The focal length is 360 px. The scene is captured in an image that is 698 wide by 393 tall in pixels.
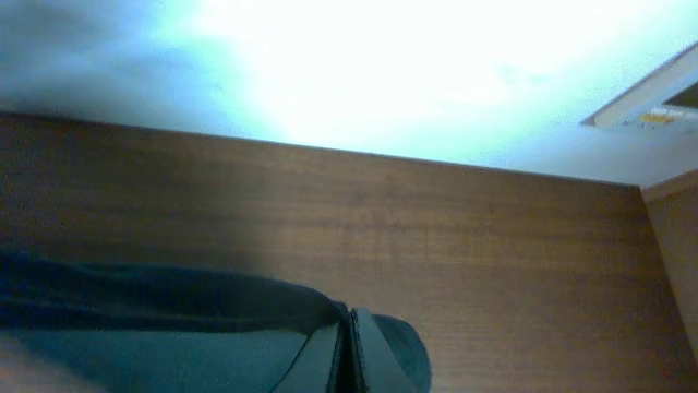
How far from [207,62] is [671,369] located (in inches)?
26.39

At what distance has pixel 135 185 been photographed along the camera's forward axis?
0.414 meters

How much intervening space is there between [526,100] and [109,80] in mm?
440

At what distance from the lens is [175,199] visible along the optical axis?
41.7 cm

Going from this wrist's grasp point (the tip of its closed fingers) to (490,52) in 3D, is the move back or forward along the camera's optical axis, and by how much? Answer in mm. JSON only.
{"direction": "forward", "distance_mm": 226}

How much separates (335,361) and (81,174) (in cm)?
46.1

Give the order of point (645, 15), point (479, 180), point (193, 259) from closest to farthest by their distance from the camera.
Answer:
point (645, 15), point (193, 259), point (479, 180)

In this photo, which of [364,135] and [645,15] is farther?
[364,135]

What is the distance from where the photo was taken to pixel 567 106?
0.389 meters

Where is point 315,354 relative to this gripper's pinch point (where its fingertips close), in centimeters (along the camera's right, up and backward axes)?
(-0.5, 0.5, 2.9)

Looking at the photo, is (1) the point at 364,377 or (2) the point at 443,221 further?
(2) the point at 443,221

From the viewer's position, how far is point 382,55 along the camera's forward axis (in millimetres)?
325

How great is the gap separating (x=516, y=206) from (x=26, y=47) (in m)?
0.589

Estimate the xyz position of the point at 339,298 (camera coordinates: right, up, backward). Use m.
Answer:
(-0.007, -0.120, -0.411)

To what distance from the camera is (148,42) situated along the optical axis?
31.3cm

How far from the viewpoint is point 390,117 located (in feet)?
1.359

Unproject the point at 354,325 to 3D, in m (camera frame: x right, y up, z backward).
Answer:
(0.002, -0.029, -0.078)

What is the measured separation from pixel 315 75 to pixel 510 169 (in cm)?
34.0

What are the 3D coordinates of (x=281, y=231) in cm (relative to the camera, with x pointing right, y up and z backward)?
(-7.7, -4.4, -42.8)

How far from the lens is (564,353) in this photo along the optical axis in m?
0.439

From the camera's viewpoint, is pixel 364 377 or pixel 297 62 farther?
pixel 297 62

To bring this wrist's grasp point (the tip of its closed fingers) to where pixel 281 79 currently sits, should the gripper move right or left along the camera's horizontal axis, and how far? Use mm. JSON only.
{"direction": "left", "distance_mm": 64}

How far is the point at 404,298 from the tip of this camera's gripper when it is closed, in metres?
0.350

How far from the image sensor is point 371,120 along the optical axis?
16.60 inches

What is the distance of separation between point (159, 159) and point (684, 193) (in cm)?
74.3

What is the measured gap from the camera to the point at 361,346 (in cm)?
6.9

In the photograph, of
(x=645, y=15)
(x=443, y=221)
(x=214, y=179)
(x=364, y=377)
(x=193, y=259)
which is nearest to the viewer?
(x=364, y=377)
